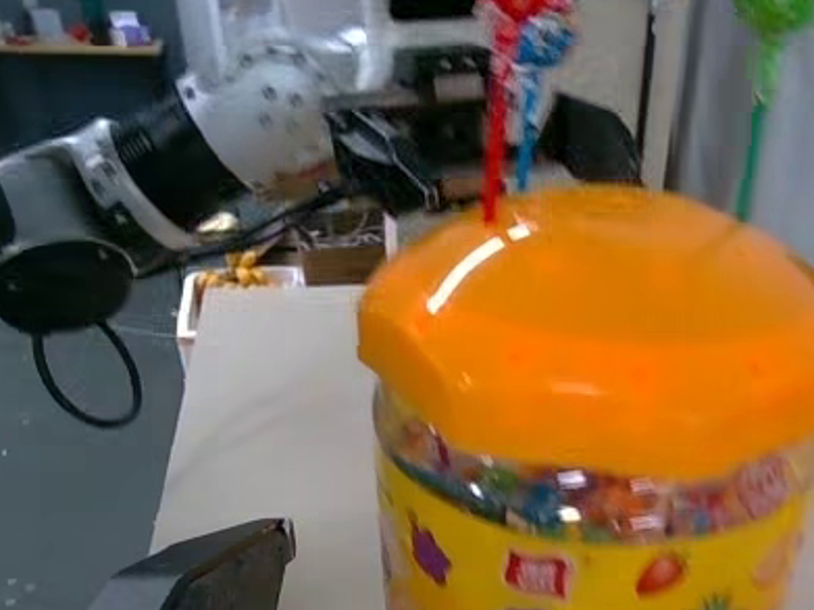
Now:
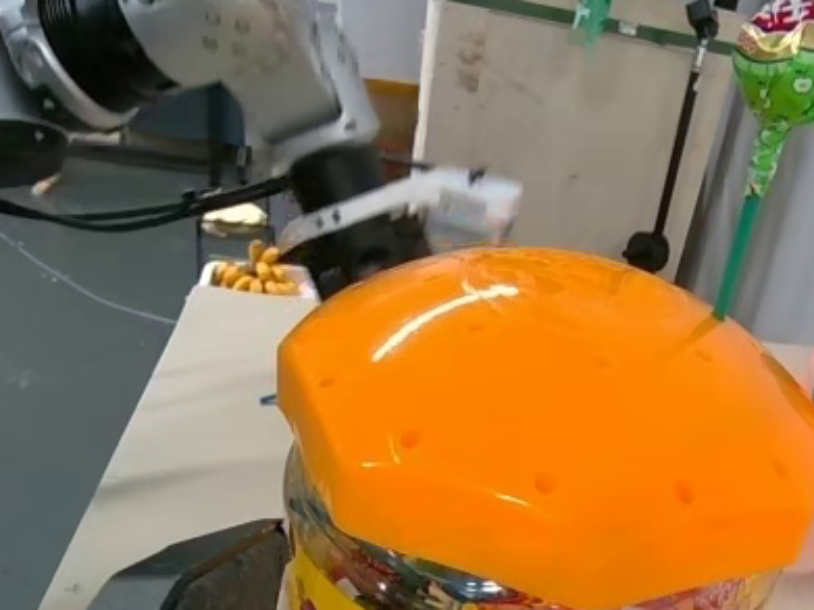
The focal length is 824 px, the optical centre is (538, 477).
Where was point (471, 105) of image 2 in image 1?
hidden
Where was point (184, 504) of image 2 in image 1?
[246, 490]
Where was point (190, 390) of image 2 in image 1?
[225, 386]
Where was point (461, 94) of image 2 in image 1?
hidden
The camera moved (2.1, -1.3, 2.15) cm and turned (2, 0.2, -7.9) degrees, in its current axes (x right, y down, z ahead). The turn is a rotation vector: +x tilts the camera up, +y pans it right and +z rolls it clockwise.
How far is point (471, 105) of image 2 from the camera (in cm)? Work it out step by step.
In image 1: hidden, so can't triangulate
Depth by eye ~ 117.2 cm
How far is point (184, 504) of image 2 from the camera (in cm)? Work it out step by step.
In image 1: (246, 490)
Lens distortion: small
Without the rotation = (246, 490) rotated by (-2, -0.2, 7.9) degrees = (242, 478)
Disparity in x = 242 - 184 = 58 px
Pixels from centre = 242 - 538 = -296 px
Depth = (focal length * move right - pixels from centre * move ahead) / disparity = (824 * 2.1 - (-296) * 2.15) / 58 = (1730.4 - (-636.4)) / 58 = 2366.8 / 58 = 40.8 cm
